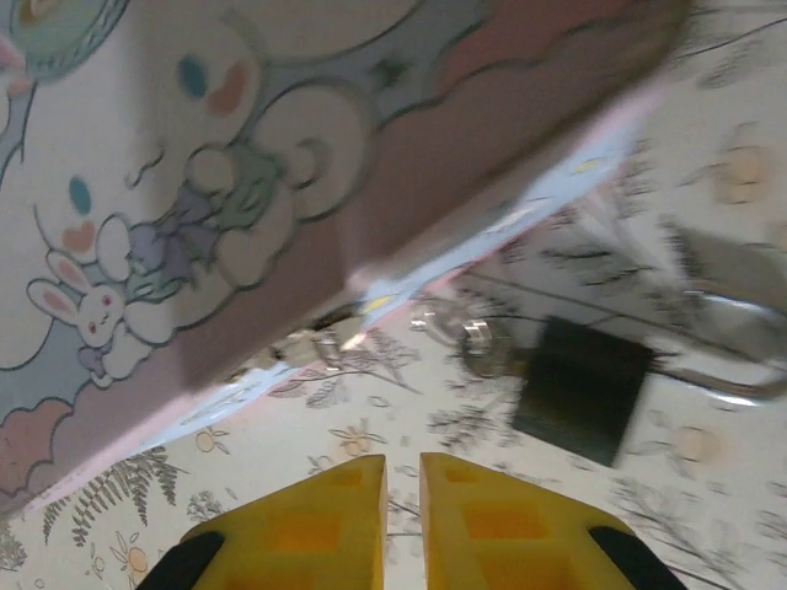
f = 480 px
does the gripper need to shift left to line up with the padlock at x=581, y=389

nope

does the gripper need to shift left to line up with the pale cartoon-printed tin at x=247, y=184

yep

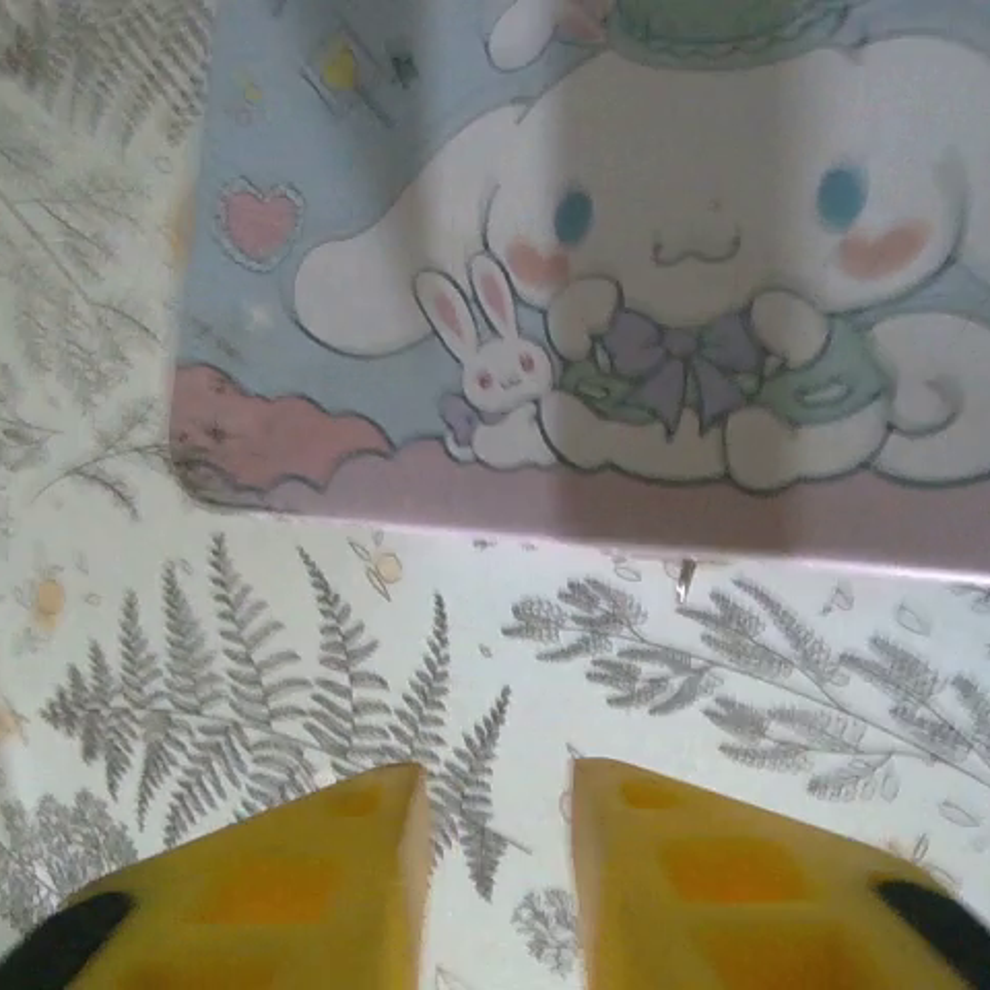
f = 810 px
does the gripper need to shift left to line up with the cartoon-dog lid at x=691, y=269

nope

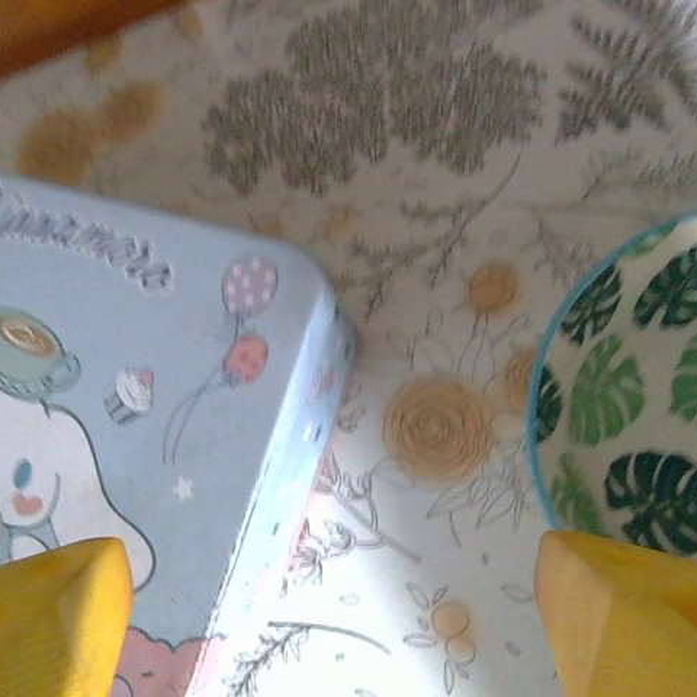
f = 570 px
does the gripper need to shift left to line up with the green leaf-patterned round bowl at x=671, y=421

nope

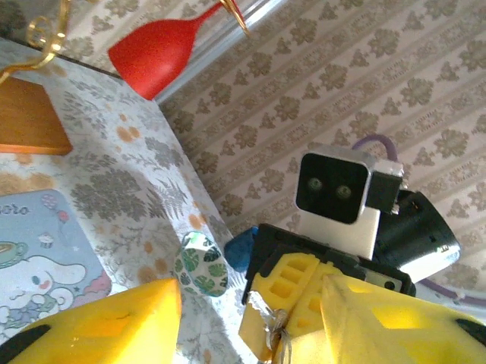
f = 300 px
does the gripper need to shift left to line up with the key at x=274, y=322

nope

